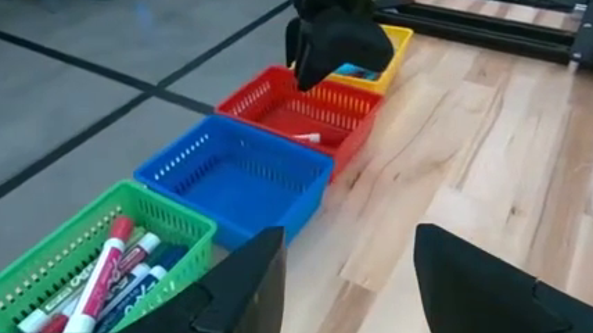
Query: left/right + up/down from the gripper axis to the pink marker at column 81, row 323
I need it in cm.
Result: left: 17.1 centimetres, then down: 15.0 centimetres
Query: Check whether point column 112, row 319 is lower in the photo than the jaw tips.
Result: yes
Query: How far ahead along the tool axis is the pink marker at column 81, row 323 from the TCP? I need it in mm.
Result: approx. 156 millimetres
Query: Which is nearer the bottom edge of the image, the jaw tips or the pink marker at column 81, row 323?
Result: the pink marker at column 81, row 323
